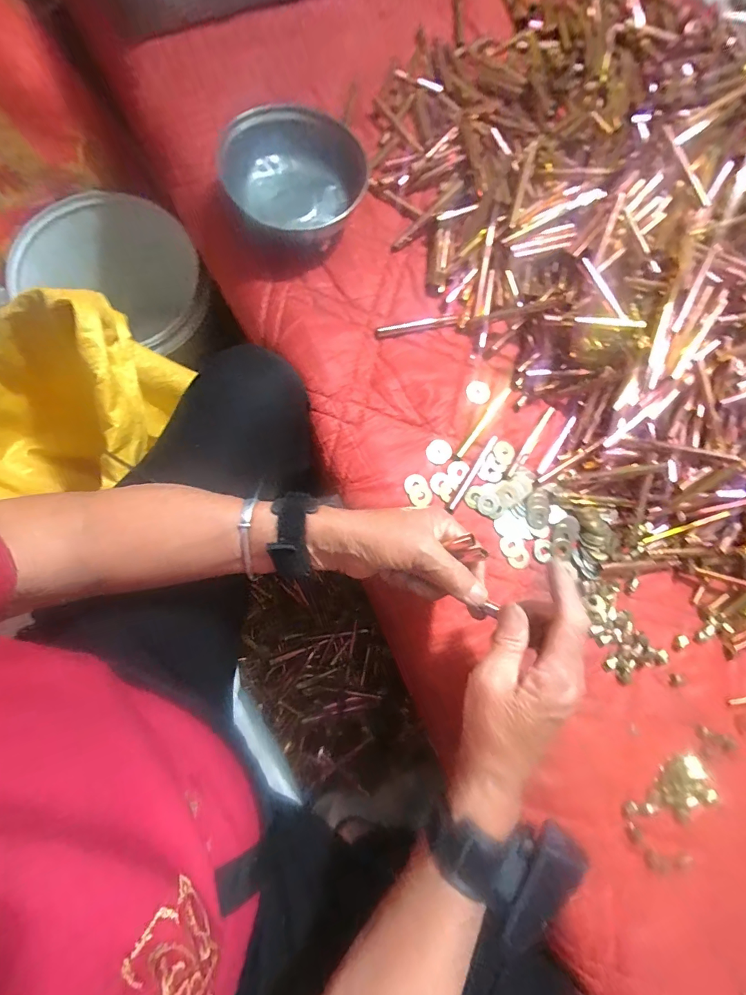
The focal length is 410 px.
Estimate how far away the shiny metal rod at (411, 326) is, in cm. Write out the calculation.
Endpoints: (374, 335), (458, 319)
True size ~ 9.1 cm
Size in the image = sqrt((458 - 374)**2 + (335 - 319)**2) = 86 px
Depth = focal length * true size / size in the image = 410 * 9.1 / 86 = 43.4 cm
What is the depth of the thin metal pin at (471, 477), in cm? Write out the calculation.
Endpoints: (496, 436), (448, 511)
True size ~ 8.7 cm
Size in the image = sqrt((496 - 448)**2 + (511 - 436)**2) = 89 px
Depth = focal length * true size / size in the image = 410 * 8.7 / 89 = 40.1 cm
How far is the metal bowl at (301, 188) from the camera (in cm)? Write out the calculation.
Endpoints: (217, 179), (368, 179)
True size ~ 15.4 cm
Size in the image = 368 - 217 = 151 px
Depth = focal length * true size / size in the image = 410 * 15.4 / 151 = 41.8 cm
